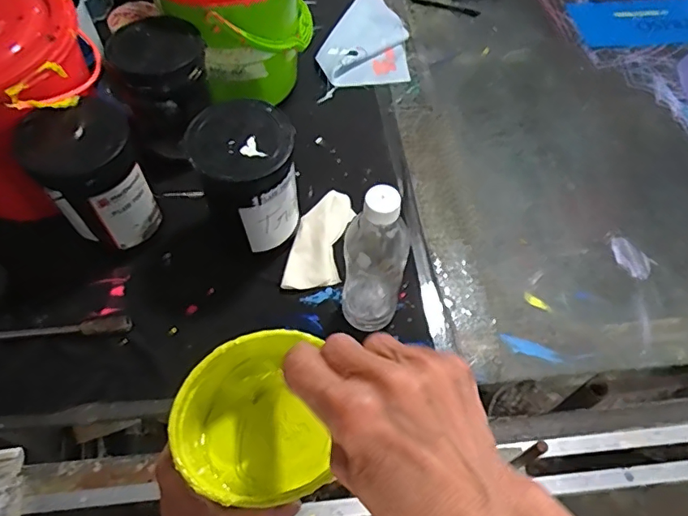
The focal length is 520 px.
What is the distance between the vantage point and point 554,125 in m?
0.73

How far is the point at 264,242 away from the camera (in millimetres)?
591

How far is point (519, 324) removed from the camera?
58.0cm

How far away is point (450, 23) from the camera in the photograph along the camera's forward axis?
32.59 inches

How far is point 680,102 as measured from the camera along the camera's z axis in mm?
748

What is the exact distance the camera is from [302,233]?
62.1 centimetres

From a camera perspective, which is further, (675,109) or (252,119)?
(675,109)

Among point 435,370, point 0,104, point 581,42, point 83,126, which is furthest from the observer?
point 581,42

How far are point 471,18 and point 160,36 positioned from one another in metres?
0.50

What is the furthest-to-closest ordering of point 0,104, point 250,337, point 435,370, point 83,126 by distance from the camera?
point 83,126 → point 0,104 → point 250,337 → point 435,370

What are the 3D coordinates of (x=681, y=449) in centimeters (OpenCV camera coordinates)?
(32.8, 18.5, 49.8)

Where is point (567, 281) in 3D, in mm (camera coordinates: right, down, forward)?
(264, 28, 610)

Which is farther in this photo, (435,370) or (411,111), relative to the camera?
(411,111)

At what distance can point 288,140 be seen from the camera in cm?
51.4

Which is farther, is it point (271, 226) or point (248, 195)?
point (271, 226)

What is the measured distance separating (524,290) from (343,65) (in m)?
0.41

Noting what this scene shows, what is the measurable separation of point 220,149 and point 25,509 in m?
0.37

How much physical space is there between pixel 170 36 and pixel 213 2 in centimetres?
6.3

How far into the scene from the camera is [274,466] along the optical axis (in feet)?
1.15

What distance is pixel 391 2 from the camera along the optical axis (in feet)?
2.74

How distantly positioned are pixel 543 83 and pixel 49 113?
649 mm

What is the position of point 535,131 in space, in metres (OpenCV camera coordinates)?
(0.268, -0.176, 0.724)

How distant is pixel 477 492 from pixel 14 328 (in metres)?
0.55
